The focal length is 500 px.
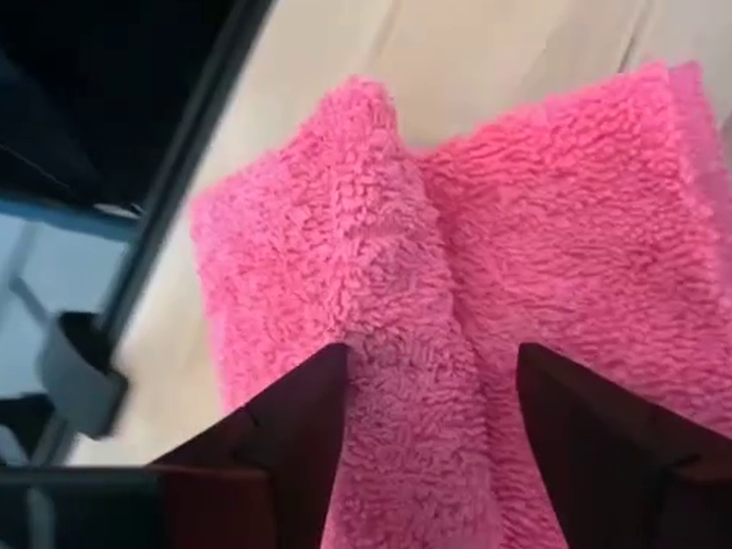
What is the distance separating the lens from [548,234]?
0.102m

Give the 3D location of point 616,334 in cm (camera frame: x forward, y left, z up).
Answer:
(9.4, -4.9, -1.2)

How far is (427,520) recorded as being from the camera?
100 millimetres

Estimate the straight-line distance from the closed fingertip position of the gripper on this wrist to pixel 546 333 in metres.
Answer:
0.023

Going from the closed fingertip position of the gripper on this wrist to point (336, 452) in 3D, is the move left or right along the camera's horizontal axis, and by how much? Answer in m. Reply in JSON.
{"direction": "left", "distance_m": 0.023}

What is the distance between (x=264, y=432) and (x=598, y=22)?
0.381 feet

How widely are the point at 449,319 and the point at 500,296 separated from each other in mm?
14

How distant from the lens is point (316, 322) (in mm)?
109

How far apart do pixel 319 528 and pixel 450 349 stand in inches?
1.65

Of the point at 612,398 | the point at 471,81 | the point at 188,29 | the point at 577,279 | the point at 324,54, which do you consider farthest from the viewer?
the point at 188,29

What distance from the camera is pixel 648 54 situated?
0.106 m

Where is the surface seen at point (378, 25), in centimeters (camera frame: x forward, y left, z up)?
(14.9, -0.4, 7.5)

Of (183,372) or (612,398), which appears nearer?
(612,398)

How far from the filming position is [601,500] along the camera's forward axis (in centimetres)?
7.0

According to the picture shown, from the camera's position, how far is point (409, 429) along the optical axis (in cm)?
10.1

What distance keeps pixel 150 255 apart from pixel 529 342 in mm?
153

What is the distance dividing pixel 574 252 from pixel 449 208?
1.17 inches

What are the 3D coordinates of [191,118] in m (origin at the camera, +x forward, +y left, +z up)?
(0.192, 0.066, 0.060)

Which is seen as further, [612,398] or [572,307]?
[572,307]

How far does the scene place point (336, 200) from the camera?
10.8 centimetres

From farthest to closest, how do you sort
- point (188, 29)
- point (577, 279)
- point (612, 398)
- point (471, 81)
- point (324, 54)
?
point (188, 29), point (324, 54), point (471, 81), point (577, 279), point (612, 398)

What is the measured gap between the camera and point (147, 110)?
0.208 m

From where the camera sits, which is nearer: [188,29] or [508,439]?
[508,439]

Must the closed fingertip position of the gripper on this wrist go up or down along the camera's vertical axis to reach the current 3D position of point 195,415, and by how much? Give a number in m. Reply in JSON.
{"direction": "down", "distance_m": 0.029}

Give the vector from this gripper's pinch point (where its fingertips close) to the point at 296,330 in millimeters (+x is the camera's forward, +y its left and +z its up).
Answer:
(5, 33, 6)

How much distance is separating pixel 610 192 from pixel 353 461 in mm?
75

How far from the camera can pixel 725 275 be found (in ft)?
0.275
